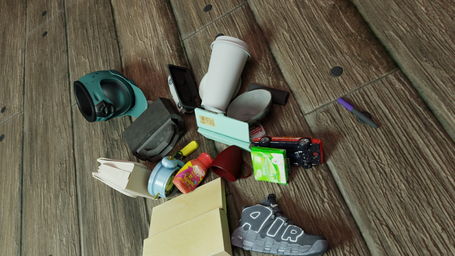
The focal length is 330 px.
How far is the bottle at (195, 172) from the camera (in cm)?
98.6
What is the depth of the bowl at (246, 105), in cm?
98.1
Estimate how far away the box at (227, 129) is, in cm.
96.5
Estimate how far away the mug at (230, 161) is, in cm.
95.3
